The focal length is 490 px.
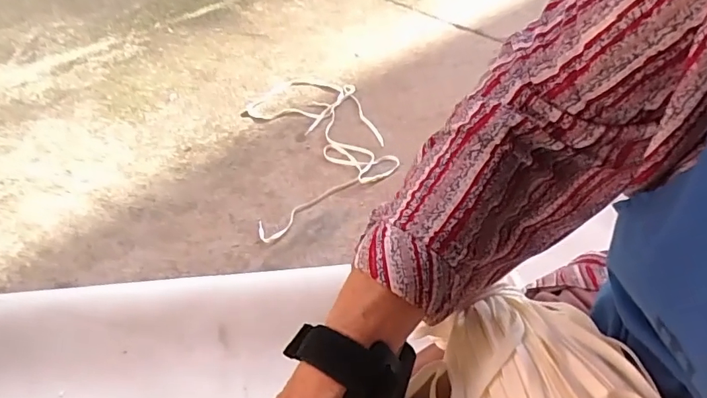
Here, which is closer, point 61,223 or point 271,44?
point 61,223

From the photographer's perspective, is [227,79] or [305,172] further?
[227,79]

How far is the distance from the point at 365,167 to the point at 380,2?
1.091 metres

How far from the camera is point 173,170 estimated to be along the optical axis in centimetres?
116.5

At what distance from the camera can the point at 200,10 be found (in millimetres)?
2090

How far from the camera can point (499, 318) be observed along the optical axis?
0.317 m

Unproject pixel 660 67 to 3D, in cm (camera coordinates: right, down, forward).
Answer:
(13.6, -5.8, 21.8)

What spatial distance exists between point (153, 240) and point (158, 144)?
36.1cm

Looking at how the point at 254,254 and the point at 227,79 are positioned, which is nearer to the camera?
the point at 254,254

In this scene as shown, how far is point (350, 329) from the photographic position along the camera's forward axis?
9.80 inches

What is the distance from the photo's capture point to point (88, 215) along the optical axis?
1061 mm

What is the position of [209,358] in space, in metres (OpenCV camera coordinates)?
(-0.216, 0.239, 0.739)

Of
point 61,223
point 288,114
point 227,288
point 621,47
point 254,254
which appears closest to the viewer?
point 621,47

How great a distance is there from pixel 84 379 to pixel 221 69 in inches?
41.85

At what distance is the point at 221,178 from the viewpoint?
1.111 m

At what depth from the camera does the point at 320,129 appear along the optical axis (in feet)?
4.074

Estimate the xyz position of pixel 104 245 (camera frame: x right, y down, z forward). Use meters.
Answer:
(-0.494, 0.092, 0.976)

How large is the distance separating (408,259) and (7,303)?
82.9 cm

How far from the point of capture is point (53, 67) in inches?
67.52

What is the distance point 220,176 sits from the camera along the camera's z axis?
44.08 inches

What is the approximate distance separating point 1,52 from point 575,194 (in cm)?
217.3

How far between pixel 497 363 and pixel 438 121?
3.220 feet

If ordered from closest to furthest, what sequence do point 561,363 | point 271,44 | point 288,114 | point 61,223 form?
point 561,363, point 61,223, point 288,114, point 271,44
